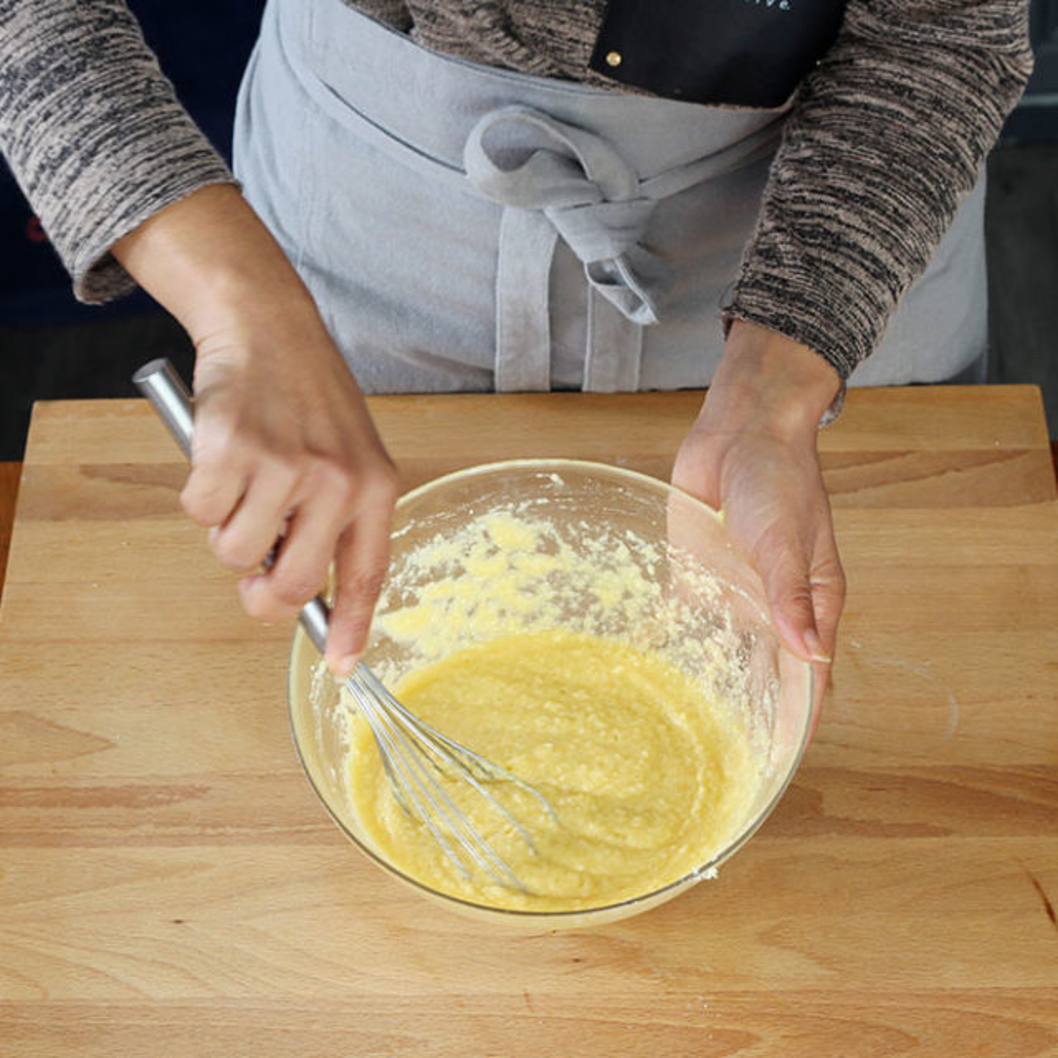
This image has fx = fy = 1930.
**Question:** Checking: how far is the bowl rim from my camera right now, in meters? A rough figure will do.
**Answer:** Depth: 0.84 metres.

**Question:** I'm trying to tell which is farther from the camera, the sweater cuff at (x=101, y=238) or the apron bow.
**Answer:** the apron bow

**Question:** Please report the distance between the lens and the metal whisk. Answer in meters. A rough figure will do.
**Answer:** The depth is 0.93 metres.

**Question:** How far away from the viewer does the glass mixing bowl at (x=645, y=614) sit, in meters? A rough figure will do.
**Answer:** Around 1.04 metres.

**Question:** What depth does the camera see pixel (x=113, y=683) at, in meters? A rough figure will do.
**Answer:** About 1.00 metres.

